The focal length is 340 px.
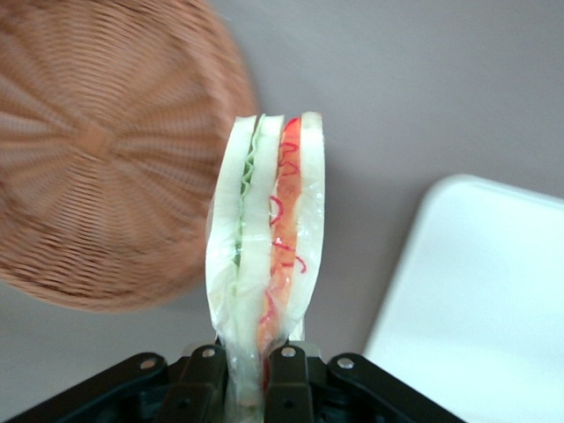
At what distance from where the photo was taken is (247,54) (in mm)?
285

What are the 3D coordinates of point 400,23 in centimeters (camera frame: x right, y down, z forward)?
(9.3, -15.5, 27.2)

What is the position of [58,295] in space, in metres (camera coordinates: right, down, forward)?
(-0.200, 0.070, 0.300)

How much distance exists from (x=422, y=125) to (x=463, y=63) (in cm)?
5.7

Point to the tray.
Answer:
(480, 300)

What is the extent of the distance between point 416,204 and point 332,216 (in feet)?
0.253

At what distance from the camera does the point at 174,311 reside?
36.2 cm

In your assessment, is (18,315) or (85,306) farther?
(18,315)

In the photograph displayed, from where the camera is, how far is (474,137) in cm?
29.4

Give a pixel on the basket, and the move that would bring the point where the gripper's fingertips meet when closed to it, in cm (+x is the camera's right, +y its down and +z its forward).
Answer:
(97, 167), offset (-15.7, -9.6, 14.5)

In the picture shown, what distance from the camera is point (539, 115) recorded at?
0.940 ft

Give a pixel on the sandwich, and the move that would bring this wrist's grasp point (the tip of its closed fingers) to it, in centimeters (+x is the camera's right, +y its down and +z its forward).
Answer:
(267, 255), offset (0.6, -3.7, -3.2)

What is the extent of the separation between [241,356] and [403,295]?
256 mm

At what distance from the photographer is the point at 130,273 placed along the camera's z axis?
1.033 feet

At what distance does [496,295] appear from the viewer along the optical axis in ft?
1.090

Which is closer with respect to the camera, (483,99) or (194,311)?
(483,99)

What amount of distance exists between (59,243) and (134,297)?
0.331ft

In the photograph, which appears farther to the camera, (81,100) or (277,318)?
(81,100)

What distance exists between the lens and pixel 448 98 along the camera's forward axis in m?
0.286

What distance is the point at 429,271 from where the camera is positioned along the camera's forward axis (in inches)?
12.97
